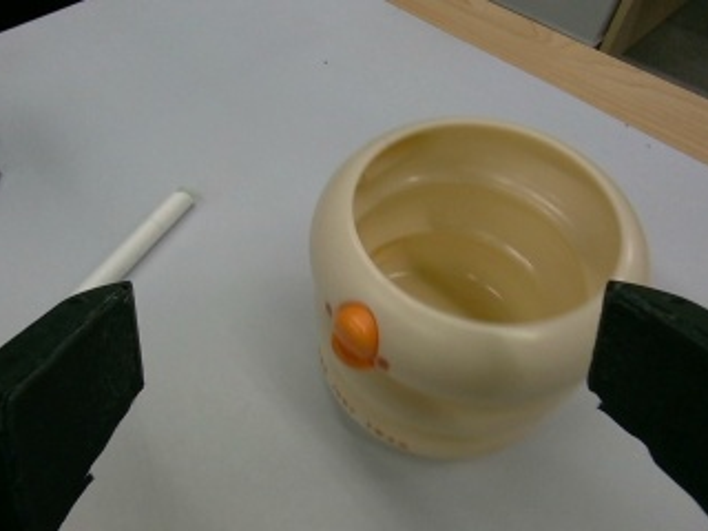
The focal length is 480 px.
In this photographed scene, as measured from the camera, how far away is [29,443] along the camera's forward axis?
0.06 metres

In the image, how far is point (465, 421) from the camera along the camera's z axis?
15.4cm

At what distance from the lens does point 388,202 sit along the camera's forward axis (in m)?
0.19

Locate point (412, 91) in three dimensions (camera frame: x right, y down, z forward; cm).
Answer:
(4.0, -12.1, 33.7)

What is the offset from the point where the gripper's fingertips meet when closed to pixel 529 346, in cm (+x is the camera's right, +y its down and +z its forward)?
(4.4, 1.2, 1.3)

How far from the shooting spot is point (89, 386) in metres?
0.07

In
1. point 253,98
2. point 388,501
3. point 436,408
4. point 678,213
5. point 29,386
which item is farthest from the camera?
point 253,98

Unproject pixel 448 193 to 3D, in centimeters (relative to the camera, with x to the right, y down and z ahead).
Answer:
(3.6, -2.8, 19.1)

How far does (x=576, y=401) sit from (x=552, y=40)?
321 mm

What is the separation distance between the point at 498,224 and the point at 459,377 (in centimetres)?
8.6

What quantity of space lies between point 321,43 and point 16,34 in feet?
0.83

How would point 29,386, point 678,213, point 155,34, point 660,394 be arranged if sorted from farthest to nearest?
point 155,34, point 678,213, point 660,394, point 29,386

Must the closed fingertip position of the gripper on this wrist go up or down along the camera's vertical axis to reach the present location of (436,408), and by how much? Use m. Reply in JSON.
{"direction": "down", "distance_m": 0.035}

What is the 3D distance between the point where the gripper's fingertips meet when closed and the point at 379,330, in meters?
0.02

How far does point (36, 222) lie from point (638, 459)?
32.3 centimetres

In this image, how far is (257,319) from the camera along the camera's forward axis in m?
0.23

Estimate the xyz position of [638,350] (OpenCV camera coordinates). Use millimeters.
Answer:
(47, 14, 84)

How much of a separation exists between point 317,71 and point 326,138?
0.237ft

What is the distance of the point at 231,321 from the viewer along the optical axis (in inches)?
9.13

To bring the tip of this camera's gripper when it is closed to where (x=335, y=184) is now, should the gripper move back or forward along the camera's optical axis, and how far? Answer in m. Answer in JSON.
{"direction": "forward", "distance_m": 0.042}

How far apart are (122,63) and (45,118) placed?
7.5 cm

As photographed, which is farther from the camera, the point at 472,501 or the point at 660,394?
the point at 472,501

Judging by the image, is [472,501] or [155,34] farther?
[155,34]

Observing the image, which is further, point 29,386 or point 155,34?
point 155,34

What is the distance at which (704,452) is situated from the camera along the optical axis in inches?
2.95

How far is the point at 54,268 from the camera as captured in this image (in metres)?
0.25

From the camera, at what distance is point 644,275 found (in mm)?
140
